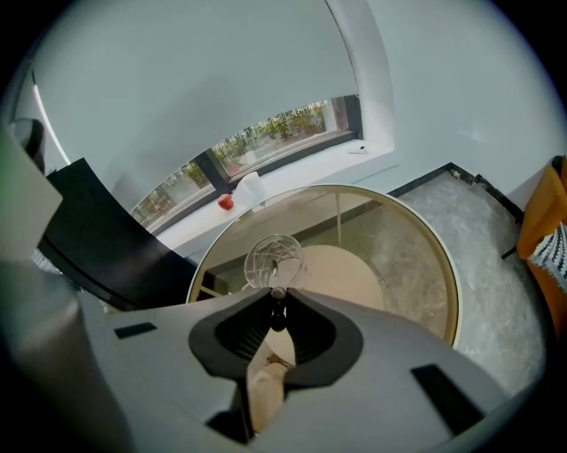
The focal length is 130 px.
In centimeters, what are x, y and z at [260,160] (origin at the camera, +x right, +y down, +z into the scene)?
(-14.9, -42.7, 81.5)

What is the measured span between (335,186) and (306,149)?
1.553 ft

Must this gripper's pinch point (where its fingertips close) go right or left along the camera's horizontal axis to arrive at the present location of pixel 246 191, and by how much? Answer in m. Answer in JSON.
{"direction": "left", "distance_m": 0.160}

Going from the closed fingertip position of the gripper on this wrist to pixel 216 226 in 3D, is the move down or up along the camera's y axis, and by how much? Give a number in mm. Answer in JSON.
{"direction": "up", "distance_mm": 49}

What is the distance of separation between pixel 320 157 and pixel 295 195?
0.395 metres

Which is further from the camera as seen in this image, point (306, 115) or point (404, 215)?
point (306, 115)

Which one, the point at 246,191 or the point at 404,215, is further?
the point at 246,191

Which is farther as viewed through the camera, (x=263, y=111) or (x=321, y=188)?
(x=263, y=111)

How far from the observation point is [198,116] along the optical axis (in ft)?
1.367

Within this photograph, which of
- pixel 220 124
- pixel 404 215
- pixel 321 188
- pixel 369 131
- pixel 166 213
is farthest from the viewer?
pixel 166 213

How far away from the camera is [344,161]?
0.575m

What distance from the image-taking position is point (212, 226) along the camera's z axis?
597mm

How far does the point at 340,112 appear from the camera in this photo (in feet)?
2.251

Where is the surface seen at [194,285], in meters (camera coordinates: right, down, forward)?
(-0.246, 0.164, 0.313)

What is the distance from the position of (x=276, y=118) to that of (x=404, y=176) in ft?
2.849

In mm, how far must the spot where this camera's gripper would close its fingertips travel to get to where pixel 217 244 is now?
356

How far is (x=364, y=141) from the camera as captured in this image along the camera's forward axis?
2.149ft

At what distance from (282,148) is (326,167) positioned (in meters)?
0.409

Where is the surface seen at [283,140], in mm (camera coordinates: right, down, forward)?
(-5, -582, 818)

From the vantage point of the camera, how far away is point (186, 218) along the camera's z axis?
777 millimetres

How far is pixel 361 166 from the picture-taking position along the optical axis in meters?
0.543

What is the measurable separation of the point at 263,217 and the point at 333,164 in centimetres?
42.5

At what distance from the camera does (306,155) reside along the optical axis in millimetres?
737

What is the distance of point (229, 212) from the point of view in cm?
61.4

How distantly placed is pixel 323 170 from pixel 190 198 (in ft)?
3.012

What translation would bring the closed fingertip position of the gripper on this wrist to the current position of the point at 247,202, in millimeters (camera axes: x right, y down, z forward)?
(-159, -163, 493)

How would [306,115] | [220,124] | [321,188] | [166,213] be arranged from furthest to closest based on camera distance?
[166,213], [306,115], [220,124], [321,188]
